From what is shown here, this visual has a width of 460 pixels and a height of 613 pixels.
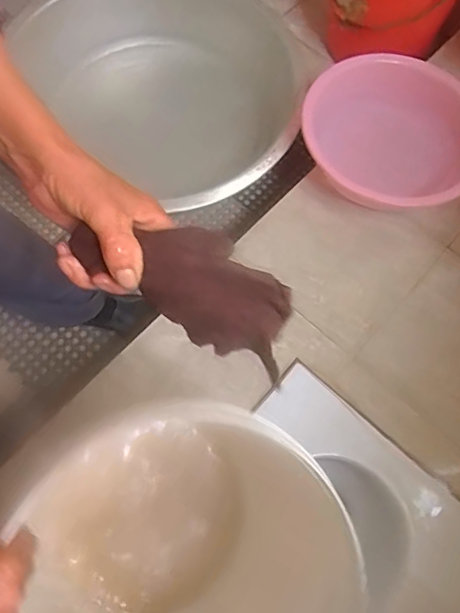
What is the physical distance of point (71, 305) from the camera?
2.833 feet

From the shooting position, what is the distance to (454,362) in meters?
0.850

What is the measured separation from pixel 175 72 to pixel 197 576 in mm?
1044

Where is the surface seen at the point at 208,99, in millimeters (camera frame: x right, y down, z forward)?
(-50, -489, 1185)

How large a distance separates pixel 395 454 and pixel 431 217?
0.433 metres

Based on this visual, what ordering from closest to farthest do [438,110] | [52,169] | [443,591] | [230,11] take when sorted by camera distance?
[52,169]
[443,591]
[438,110]
[230,11]

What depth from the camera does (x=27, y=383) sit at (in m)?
0.984

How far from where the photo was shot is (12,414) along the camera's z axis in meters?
0.965

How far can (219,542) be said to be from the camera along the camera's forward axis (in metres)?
0.720

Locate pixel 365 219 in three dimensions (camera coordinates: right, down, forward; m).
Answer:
(0.251, -0.161, 0.926)

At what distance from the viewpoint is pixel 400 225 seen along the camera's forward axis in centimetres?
92.0

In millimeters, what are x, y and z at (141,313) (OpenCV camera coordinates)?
(-164, 12, 959)

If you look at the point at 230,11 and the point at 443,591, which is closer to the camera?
the point at 443,591

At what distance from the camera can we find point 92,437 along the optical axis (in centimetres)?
74.7

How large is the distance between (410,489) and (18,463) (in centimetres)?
57.8

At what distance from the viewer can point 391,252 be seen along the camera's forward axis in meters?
0.906

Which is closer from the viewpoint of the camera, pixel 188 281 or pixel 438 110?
pixel 188 281

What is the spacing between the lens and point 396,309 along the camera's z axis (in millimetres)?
884

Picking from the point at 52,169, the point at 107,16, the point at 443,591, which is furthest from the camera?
the point at 107,16

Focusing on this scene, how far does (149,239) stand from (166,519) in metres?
0.524

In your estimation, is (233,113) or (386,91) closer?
(386,91)

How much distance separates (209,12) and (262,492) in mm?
988

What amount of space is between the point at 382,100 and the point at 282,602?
2.677ft
